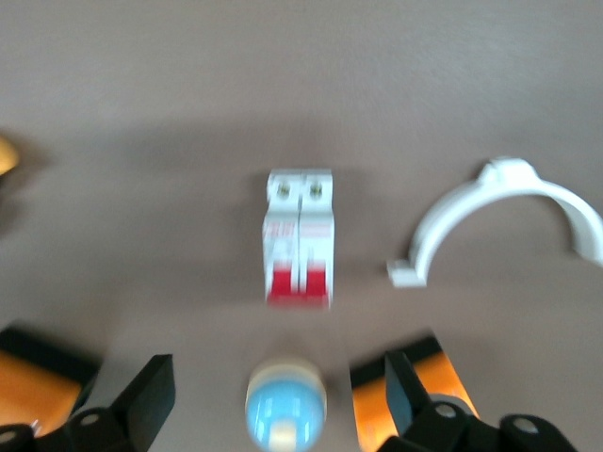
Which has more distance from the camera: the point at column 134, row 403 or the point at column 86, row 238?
The point at column 86, row 238
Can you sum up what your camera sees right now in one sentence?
Several small objects lie spread out on a plain grey-brown surface, with two black and orange gripper fingers reaching in from the bottom edge.
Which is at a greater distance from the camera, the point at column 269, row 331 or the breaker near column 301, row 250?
The point at column 269, row 331
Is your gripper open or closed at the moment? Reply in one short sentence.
My gripper is open.
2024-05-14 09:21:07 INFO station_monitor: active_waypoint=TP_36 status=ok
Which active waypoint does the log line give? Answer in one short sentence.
The active waypoint is TP_36.
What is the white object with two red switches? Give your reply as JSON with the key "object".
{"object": "circuit breaker"}
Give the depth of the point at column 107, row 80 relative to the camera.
22.4 centimetres
